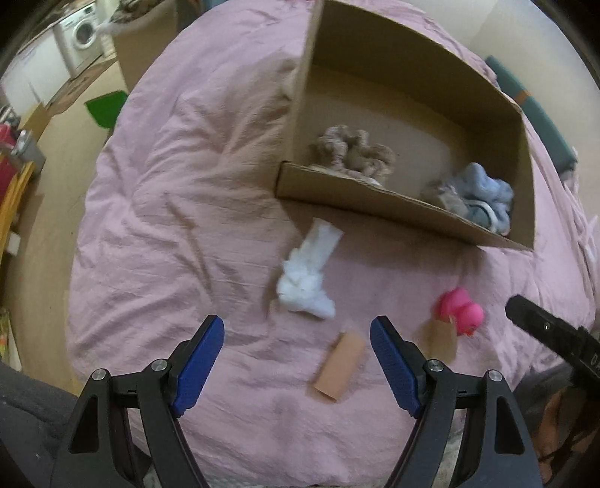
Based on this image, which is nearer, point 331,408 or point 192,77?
point 331,408

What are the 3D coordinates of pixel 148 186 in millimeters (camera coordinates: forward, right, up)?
(185, -145, 67)

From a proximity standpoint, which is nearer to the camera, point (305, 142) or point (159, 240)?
point (159, 240)

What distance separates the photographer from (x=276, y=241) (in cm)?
18.0

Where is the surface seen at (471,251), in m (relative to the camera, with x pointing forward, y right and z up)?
(0.226, 0.215, 0.004)

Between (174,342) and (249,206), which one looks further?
(249,206)

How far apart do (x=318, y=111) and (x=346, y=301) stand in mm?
193

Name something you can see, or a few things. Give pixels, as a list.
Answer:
- box [394,210]

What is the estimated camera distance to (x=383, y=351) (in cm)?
9.6

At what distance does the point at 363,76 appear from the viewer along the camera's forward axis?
211 mm

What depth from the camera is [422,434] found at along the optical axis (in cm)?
4.1

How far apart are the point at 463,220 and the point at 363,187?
8.2cm

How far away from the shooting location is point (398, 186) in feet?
0.738

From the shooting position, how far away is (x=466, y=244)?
228mm

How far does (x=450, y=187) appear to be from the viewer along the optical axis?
19.6 cm

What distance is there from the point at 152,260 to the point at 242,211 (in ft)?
0.286

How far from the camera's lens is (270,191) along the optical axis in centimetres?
20.1

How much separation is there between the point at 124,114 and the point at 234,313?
28.5cm
